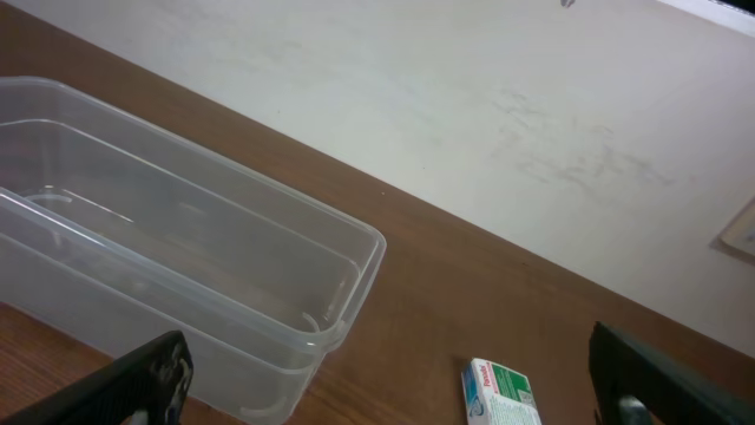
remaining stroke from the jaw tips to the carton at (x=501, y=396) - 136 mm
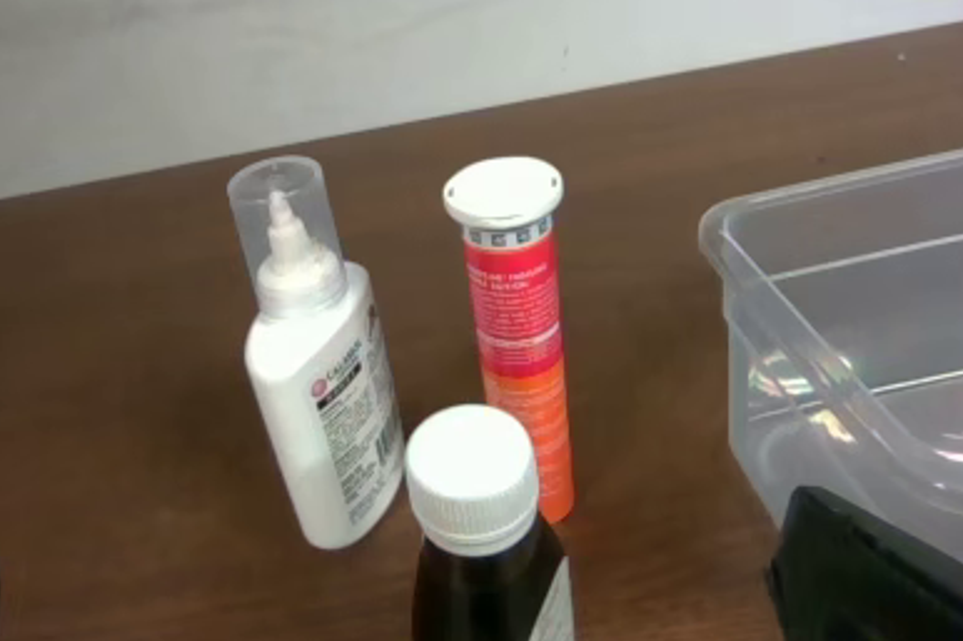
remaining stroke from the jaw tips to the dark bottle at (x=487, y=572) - 60 mm
